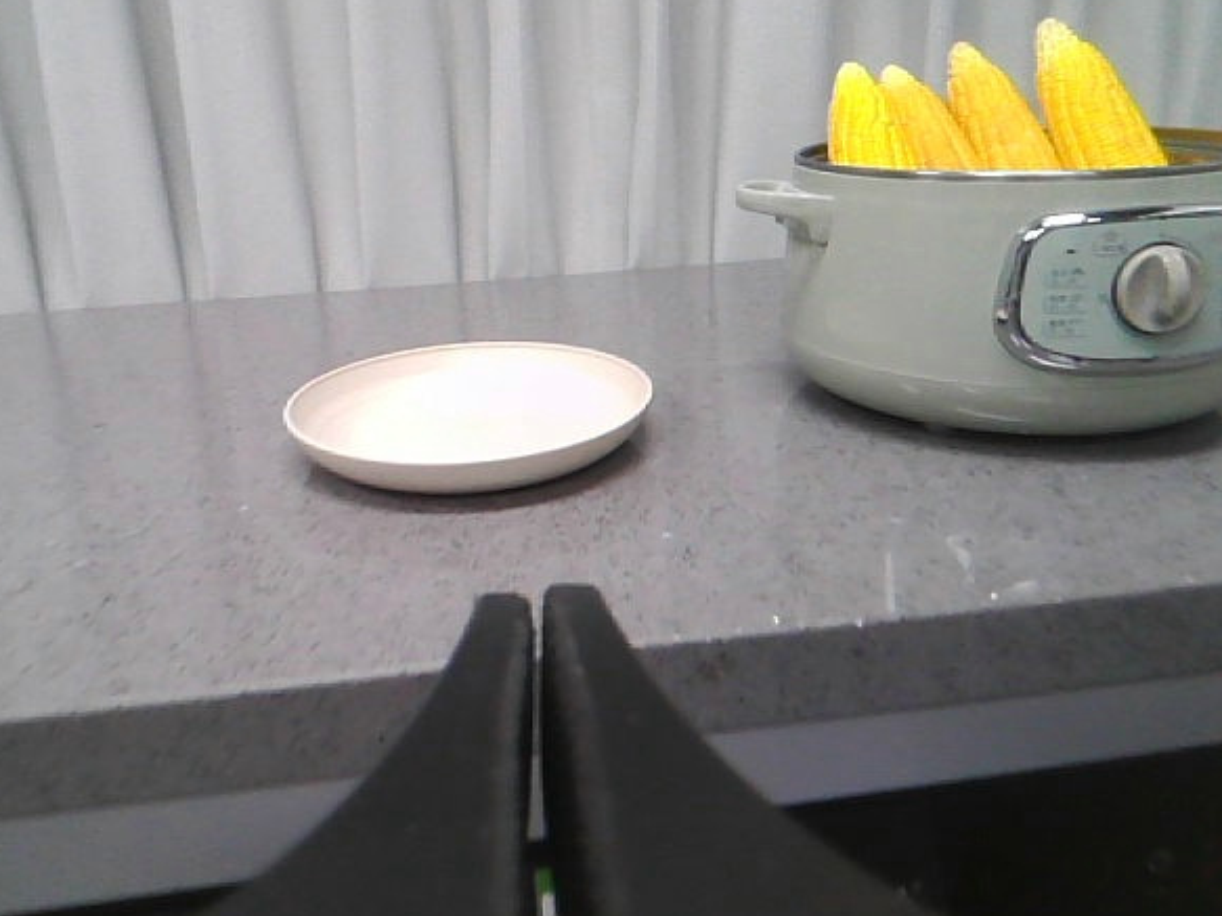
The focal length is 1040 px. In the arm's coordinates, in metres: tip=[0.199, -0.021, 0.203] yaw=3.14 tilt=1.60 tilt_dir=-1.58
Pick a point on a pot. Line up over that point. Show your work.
Pot: at (1028, 300)
Going straight down, the gripper lands: below the picture
Error right in the picture ~ 0.227 m
Error up in the picture ~ 0.349 m
Picture right, in the arm's axes = (cos(yaw), sin(yaw)) = (cos(3.14), sin(3.14)) = (-1.000, 0.002)
Picture up, in the arm's axes = (-sin(yaw), cos(yaw)) = (-0.002, -1.000)
Move = error right * picture right + error up * picture up = 0.227 * (-1.000, 0.002) + 0.349 * (-0.002, -1.000) = (-0.228, -0.349) m
New position = tip + move = (0.199, -0.021) + (-0.228, -0.349) = (-0.029, -0.370) m
Distance to move = sqrt((-0.228)**2 + (-0.349)**2) = 0.417 m
Lined up to begin with (within 0.02 m)? 0.417 >= 0.02, so no
